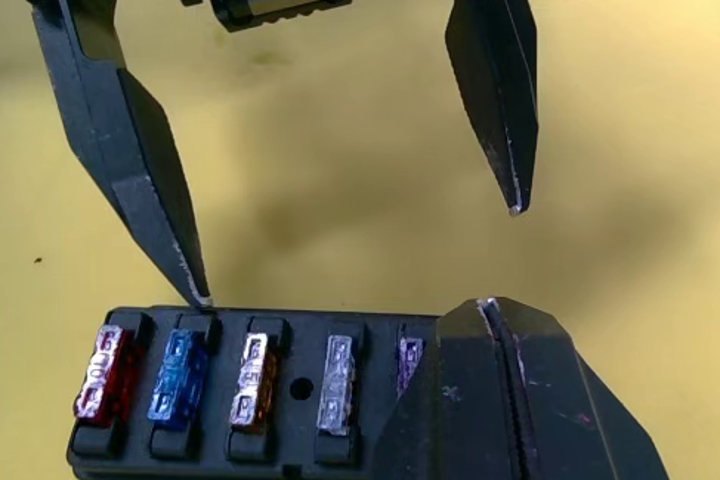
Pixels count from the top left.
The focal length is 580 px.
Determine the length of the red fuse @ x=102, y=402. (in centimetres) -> 2.0
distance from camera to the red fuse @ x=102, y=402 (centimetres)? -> 11.3
